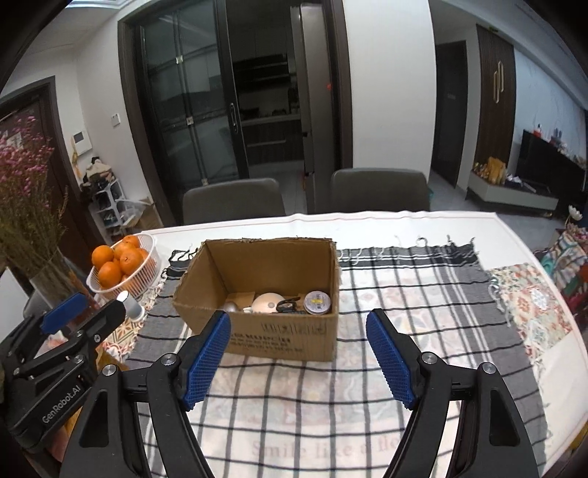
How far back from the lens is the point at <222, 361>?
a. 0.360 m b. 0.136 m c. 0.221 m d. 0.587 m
a
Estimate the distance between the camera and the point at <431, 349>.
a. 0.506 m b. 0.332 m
b
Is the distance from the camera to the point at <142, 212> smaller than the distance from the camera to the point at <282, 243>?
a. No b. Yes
a
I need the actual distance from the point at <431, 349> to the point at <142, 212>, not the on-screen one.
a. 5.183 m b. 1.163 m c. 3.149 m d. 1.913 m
d
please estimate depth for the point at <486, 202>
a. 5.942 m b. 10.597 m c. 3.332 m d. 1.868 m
d
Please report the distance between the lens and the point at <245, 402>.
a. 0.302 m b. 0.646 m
a
